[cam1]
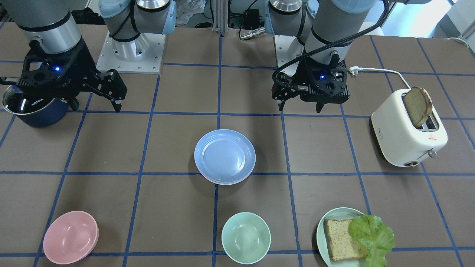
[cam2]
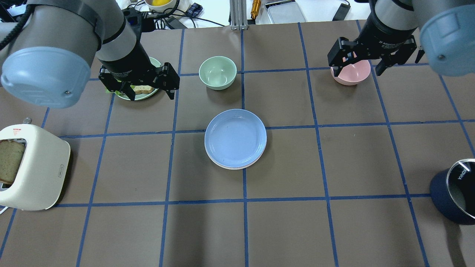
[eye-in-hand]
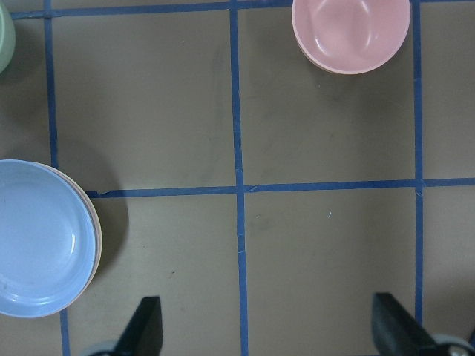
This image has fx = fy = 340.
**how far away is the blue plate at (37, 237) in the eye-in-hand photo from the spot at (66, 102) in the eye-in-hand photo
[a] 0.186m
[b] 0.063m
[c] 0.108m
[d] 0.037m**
a

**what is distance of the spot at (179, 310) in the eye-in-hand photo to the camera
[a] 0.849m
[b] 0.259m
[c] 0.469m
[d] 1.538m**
c

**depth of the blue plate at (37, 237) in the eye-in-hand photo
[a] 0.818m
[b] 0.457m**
b

